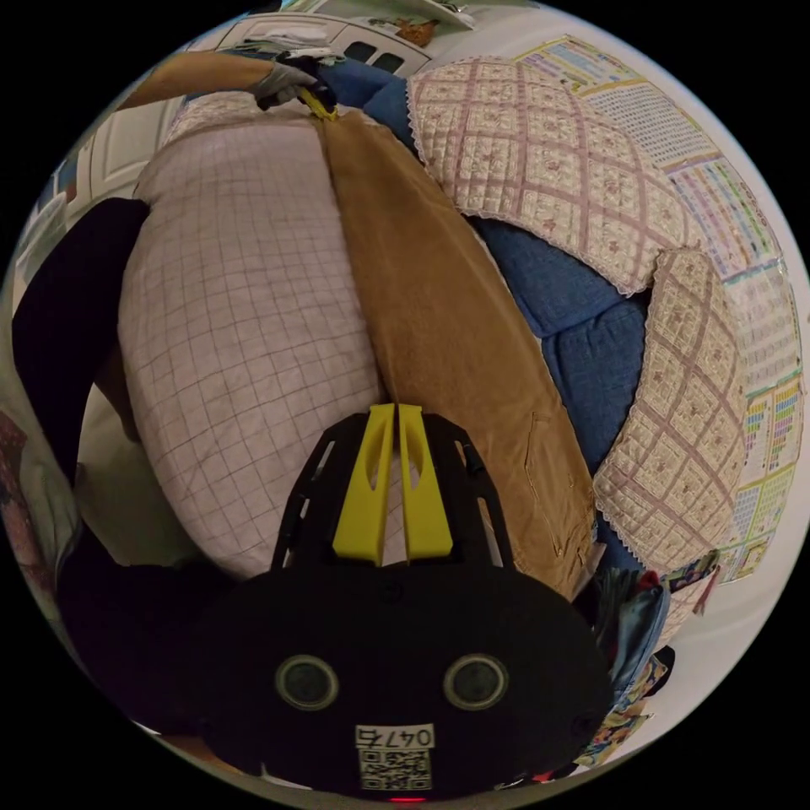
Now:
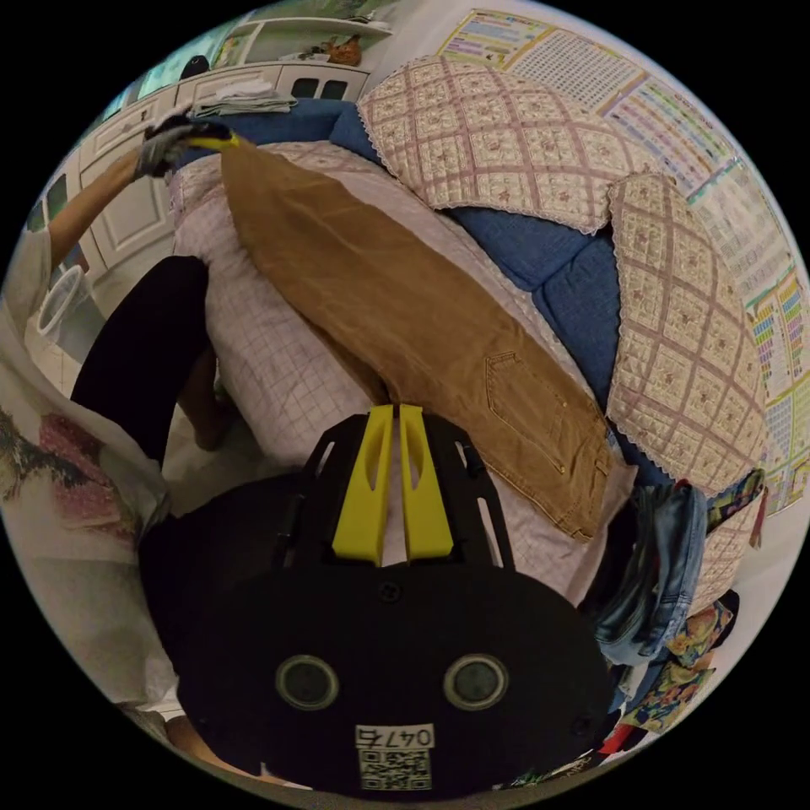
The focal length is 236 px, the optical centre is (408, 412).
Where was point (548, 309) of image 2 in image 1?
[558, 364]
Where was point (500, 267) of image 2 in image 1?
[518, 302]
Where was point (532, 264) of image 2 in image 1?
[556, 310]
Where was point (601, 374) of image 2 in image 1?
[596, 449]
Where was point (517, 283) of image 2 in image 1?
[532, 326]
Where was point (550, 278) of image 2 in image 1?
[568, 330]
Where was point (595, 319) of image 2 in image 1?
[607, 391]
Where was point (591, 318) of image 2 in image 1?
[604, 389]
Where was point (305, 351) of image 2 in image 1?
[228, 393]
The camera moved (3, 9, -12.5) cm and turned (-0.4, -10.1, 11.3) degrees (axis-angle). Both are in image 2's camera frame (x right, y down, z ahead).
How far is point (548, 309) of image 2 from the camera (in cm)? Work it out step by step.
Match in image 1: (558, 364)
Lens distortion: too large to triangulate
Estimated depth ~ 57.5 cm
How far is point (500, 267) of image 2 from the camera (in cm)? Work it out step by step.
Match in image 1: (518, 302)
Lens distortion: too large to triangulate
Estimated depth ~ 58.1 cm
